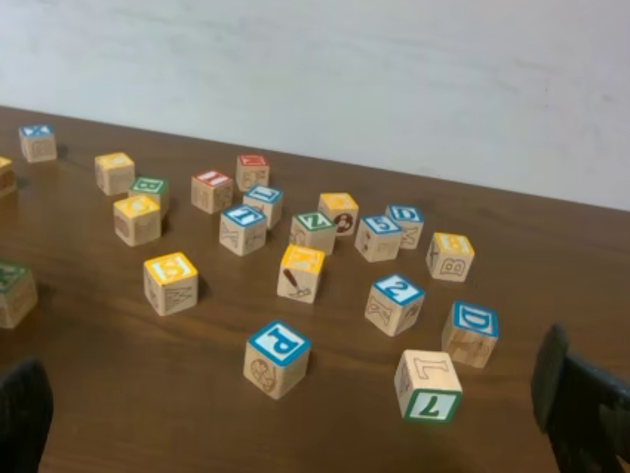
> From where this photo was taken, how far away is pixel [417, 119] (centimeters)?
59.2 cm.
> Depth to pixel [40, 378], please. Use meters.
0.086 m.
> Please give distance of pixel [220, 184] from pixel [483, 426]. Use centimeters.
30.1 cm.
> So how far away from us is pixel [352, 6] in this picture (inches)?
20.9 in.
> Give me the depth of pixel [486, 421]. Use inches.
12.4 in.
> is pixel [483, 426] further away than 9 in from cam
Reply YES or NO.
YES.
